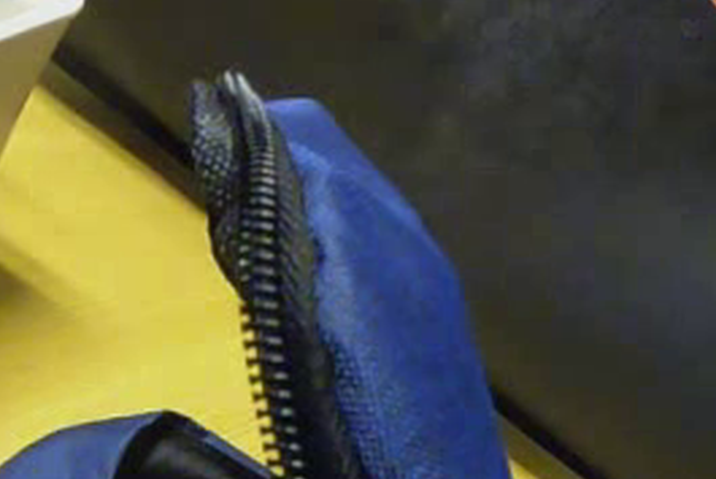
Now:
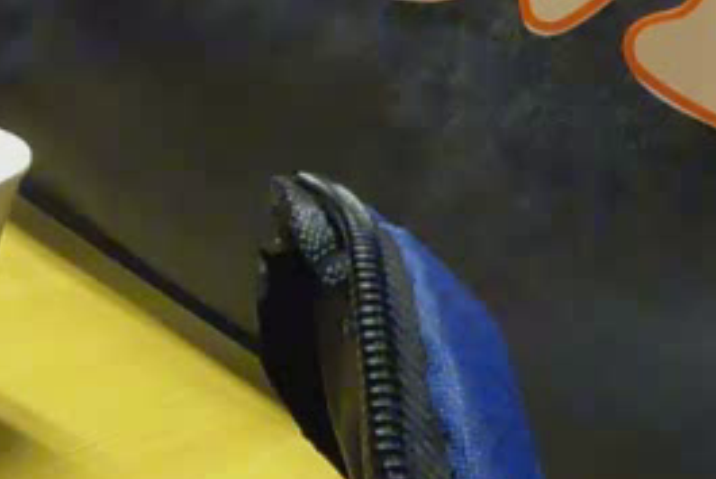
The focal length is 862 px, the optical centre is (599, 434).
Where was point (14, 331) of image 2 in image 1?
[36, 181]
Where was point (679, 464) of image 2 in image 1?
[690, 386]
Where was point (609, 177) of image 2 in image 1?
[665, 90]
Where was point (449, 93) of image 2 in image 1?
out of view
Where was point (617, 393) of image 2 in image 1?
[639, 308]
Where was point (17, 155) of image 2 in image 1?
out of view
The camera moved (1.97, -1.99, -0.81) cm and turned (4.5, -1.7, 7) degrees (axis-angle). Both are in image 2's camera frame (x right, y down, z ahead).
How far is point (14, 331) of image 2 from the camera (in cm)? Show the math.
In image 1: (36, 181)
Lens distortion: too large to triangulate
Depth by eye ≈ 47.7 cm
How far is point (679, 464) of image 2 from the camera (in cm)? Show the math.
In image 1: (690, 386)
Lens distortion: small
Corrected for the turn = (690, 386) rotated by (-4.5, 1.7, -7) degrees = (713, 441)
Shift in x = 713 − 679 = 34 px
Pixels from centre = 713 − 599 = 114 px
Depth = (focal length × move right − pixels from centre × move ahead) / shift = (862 × 1.97 − 114 × (-0.81)) / 34 = (1698.14 − (-92.34)) / 34 = 1790.48 / 34 = 52.7 cm
